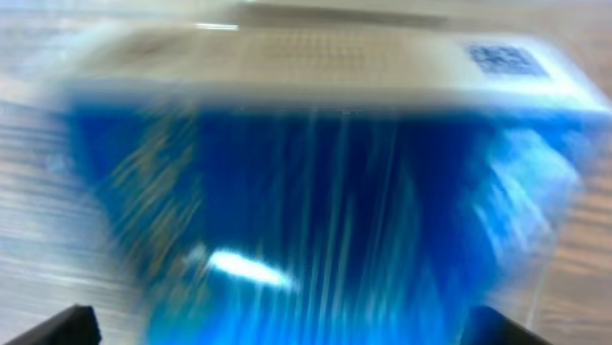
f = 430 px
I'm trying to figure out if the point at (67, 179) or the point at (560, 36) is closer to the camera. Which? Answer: point at (560, 36)
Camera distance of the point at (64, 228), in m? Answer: 0.176
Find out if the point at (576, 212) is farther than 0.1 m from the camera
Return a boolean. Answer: True
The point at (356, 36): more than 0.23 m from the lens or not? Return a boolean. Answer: False
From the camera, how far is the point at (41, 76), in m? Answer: 0.156
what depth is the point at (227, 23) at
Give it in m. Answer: 0.149
